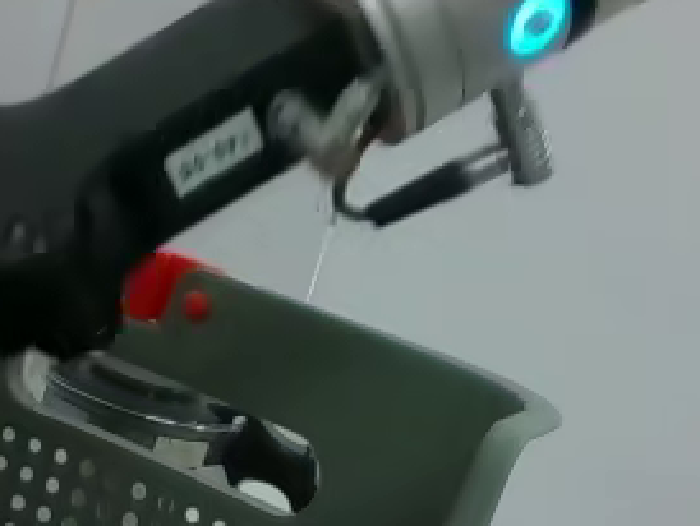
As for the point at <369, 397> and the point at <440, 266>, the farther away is the point at <440, 266>.
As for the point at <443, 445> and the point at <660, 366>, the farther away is the point at <660, 366>.
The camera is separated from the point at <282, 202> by 40.5 in.
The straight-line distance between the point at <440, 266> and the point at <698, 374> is 6.7 in.
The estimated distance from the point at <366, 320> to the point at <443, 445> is 22.7 in.
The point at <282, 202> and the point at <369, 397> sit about 23.0 in from each other.
